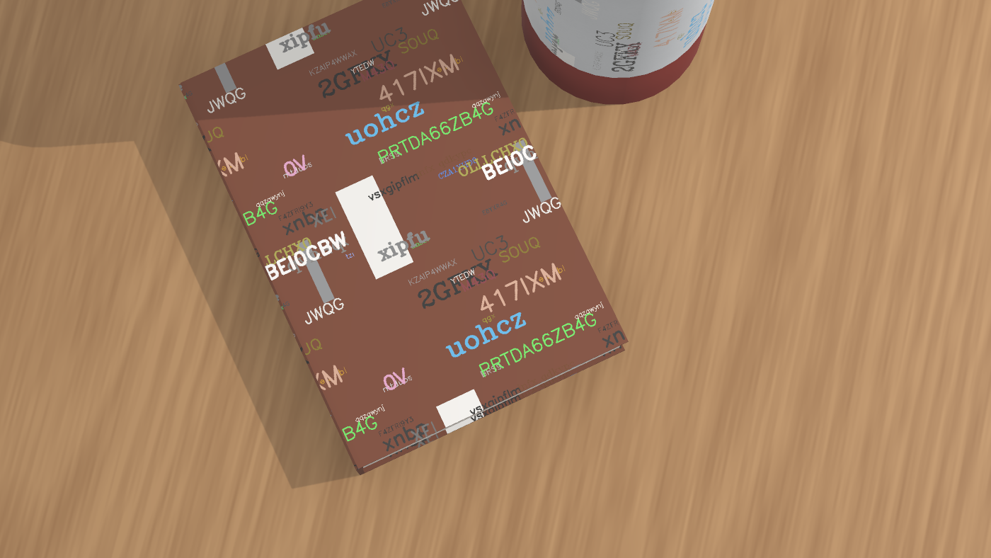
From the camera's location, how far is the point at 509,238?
802 mm

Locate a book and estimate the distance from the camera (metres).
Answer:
(403, 221), 0.803 metres

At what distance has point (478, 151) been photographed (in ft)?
2.65

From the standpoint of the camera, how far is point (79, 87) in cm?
83.9

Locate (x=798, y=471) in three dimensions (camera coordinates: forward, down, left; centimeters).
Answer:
(80.9, 7.6, -12.0)

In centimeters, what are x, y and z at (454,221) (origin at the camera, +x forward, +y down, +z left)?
(80.3, -2.3, 1.6)

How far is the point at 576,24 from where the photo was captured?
2.446 feet

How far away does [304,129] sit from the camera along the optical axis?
2.659ft

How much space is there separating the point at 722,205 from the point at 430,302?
12.8 centimetres

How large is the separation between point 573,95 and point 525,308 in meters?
0.10

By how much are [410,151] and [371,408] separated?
10.3 centimetres

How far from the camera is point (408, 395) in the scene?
0.79 meters

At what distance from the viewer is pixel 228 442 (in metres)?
0.81

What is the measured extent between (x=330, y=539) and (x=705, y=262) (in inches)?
7.38

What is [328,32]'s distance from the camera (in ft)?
2.68
